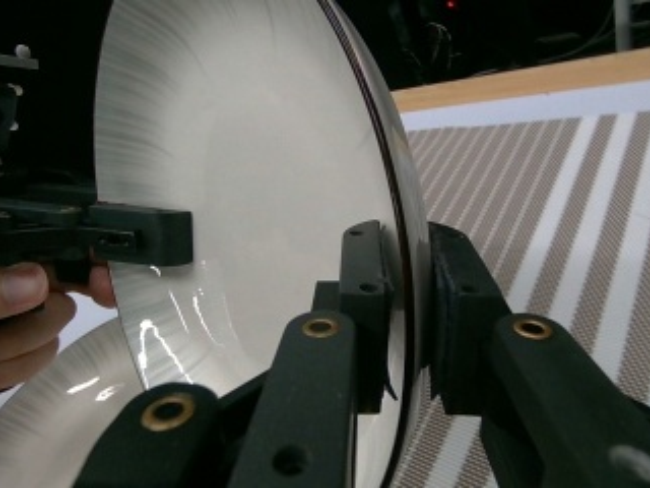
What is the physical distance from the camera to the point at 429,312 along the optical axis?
0.09 m

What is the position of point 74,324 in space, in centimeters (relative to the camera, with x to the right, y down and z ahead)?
(-23.4, 7.5, 43.4)

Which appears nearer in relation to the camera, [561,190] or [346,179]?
[346,179]

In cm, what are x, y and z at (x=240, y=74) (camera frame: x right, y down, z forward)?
(-2.7, -5.6, 14.8)

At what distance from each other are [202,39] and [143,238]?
3.28 inches

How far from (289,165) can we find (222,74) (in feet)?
0.14

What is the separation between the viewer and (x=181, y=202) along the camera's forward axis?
0.641 feet

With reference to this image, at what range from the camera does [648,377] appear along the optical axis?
0.16 m

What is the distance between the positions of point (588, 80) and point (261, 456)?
40.1 centimetres

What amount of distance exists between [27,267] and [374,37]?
157.0 centimetres

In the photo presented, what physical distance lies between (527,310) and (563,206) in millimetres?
78

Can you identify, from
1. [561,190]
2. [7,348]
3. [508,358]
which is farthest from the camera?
[561,190]

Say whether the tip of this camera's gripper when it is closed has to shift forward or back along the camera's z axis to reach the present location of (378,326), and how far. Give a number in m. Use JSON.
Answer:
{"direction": "back", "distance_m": 0.036}

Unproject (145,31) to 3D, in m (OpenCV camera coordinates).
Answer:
(-0.066, -0.078, 0.168)

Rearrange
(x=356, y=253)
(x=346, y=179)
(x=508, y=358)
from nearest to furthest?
(x=508, y=358)
(x=356, y=253)
(x=346, y=179)

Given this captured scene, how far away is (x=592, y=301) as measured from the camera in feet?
0.65

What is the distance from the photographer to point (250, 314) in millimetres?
180

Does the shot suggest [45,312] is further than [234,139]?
Yes

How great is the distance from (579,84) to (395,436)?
361mm

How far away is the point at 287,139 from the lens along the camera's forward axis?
144 millimetres

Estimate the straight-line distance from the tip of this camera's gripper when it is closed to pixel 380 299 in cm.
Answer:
3.8

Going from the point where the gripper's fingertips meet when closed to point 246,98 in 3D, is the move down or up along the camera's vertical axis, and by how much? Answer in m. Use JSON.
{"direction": "up", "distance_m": 0.056}

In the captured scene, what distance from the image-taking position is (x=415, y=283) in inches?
3.16

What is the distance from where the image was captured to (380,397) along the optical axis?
0.08m

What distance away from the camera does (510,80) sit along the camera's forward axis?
40.9 cm

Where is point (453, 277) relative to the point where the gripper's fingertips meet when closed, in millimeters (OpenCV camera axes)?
(5, 0, -32)

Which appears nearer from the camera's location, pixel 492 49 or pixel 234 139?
pixel 234 139
